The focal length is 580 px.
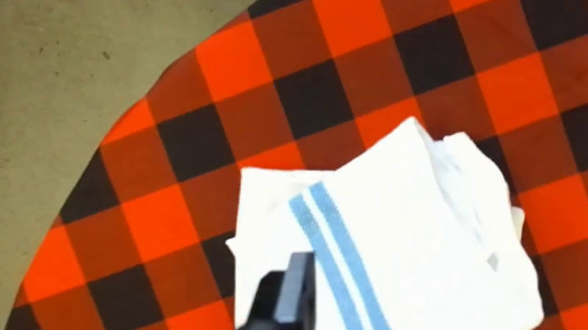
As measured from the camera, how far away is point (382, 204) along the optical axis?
326 mm

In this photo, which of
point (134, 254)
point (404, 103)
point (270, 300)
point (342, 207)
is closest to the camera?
point (270, 300)

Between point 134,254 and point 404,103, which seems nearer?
point 404,103

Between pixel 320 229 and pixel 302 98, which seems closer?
pixel 320 229

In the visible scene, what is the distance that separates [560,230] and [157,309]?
0.876ft

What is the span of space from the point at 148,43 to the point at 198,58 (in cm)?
81.2

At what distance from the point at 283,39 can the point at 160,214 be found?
13.8cm

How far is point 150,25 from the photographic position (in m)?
1.151

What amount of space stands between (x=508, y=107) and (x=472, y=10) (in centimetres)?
6.4

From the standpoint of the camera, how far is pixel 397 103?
36.5 cm

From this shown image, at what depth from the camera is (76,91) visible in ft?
3.861

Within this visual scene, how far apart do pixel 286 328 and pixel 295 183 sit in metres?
0.245

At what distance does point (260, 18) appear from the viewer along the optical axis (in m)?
0.378

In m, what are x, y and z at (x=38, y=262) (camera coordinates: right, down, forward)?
(-0.167, 0.065, 0.400)

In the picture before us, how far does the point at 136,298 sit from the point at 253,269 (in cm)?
8.3

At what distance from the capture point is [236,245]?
373 mm

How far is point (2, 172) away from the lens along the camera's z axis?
1203 millimetres

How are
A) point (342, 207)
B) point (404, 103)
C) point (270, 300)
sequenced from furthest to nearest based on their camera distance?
1. point (404, 103)
2. point (342, 207)
3. point (270, 300)

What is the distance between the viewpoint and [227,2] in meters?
1.128

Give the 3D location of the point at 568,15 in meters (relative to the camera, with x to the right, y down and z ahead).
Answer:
(0.170, -0.093, 0.347)

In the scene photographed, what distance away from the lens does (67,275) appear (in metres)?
0.398

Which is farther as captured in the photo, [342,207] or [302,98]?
[302,98]

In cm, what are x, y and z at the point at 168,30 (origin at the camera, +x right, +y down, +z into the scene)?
(-23.2, -25.2, 114.6)
